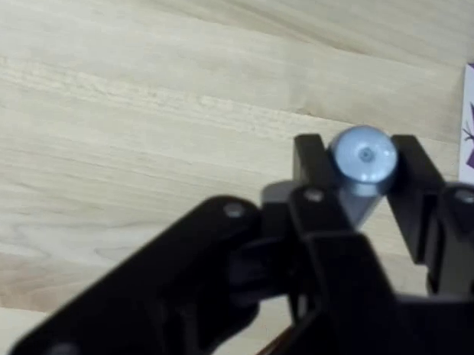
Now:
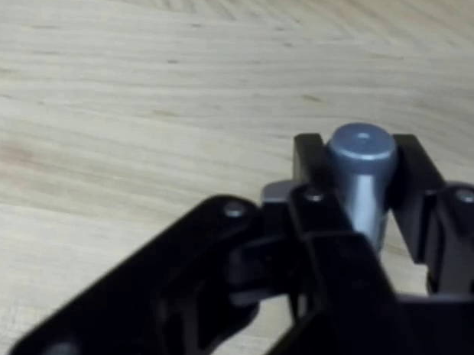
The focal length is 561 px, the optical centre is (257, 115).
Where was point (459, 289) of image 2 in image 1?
on the gripper
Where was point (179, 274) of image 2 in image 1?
on the gripper
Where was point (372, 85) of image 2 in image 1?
out of view
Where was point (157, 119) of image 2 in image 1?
out of view
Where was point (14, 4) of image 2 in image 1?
out of view
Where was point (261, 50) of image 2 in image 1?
out of view
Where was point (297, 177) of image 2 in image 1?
on the gripper
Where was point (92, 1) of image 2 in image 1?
out of view
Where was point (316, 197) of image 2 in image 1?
on the gripper
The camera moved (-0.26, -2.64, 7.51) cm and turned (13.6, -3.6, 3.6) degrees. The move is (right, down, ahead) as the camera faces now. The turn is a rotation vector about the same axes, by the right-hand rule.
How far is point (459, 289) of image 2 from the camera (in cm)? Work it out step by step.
Same point in image 1: it moves with the camera, so can't triangulate
Depth: about 11.2 cm
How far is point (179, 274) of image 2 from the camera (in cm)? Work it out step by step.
Same point in image 1: it moves with the camera, so can't triangulate
Depth: about 9.9 cm
